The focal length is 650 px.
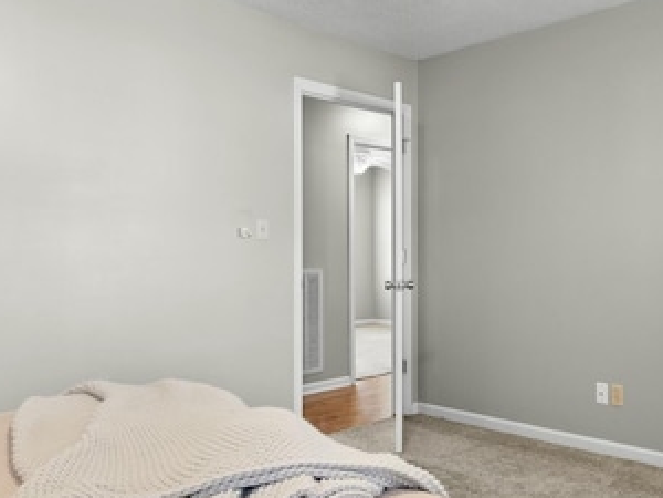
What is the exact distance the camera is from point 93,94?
127 inches

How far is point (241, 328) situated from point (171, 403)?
1.78 meters

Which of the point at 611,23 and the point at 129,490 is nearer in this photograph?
the point at 129,490

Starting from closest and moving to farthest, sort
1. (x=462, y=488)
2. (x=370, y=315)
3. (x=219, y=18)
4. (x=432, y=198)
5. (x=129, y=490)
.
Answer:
(x=129, y=490), (x=462, y=488), (x=219, y=18), (x=432, y=198), (x=370, y=315)

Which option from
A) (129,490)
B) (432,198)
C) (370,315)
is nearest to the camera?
(129,490)

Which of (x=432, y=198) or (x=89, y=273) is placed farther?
(x=432, y=198)

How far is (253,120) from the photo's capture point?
3702mm

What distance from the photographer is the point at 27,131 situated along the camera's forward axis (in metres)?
3.06

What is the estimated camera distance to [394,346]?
3689 millimetres

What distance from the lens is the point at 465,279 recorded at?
165 inches

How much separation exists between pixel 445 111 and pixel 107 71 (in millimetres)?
2056

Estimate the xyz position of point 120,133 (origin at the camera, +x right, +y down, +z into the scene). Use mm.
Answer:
(-941, -538, 3301)

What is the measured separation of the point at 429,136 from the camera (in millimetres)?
4427

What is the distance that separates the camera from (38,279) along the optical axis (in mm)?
3082

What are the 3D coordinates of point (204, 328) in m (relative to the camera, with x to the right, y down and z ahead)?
(-0.61, 0.40, 3.54)

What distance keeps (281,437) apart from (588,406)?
2577 millimetres

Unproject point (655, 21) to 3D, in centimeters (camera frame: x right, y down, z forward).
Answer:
(167, -118, 310)

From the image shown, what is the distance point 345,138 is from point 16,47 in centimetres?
281

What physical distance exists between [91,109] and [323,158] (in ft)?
7.75

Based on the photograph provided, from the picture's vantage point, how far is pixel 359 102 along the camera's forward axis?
13.6 ft

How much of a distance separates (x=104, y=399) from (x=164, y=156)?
1.65 metres

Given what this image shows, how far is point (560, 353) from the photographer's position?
3.60 m

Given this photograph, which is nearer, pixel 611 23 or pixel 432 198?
pixel 611 23
